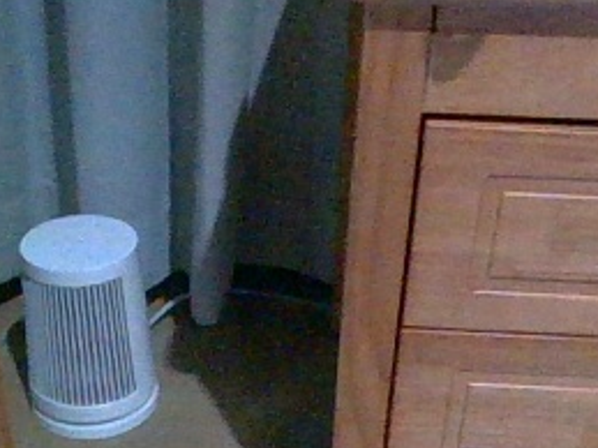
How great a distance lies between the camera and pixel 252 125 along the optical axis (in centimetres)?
98.3

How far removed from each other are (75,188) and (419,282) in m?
0.52

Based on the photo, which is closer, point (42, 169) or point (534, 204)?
point (534, 204)

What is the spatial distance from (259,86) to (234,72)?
54mm

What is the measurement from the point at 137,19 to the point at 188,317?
367mm

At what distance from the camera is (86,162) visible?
96.5 cm

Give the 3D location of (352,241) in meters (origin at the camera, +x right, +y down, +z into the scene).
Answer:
(0.033, 0.012, 0.589)

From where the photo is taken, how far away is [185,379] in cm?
98.8

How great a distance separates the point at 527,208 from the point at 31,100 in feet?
1.89

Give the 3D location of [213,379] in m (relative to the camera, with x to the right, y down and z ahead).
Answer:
(-0.093, 0.169, 0.989)

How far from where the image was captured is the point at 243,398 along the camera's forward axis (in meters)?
0.96

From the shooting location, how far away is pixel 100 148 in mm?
949

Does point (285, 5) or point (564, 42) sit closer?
point (564, 42)

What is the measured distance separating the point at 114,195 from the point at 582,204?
53.9cm

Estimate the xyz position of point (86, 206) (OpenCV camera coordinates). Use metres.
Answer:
(-0.228, -0.018, 0.989)

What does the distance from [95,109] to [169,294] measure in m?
0.26

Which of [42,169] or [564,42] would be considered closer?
[564,42]

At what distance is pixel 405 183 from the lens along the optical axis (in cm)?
56.5

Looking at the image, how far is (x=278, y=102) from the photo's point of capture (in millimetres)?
970

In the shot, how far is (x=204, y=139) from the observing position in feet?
3.12

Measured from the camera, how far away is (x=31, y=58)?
0.94m
